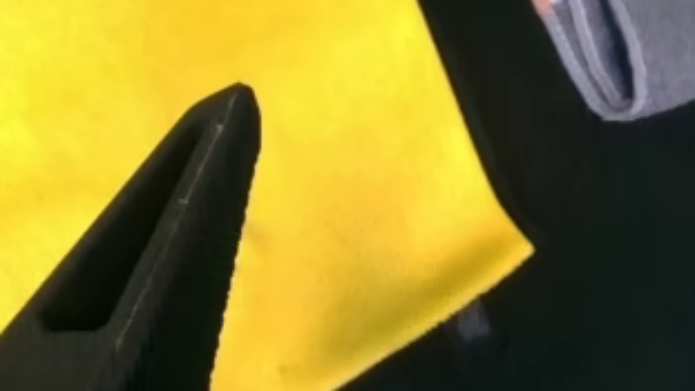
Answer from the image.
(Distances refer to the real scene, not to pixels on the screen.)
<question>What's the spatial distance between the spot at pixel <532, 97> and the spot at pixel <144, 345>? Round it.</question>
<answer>Approx. 25 centimeters</answer>
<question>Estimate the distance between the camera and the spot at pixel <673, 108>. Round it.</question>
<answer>Approx. 32 centimeters</answer>
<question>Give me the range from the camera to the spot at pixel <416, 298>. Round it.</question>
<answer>Approx. 27 centimeters</answer>
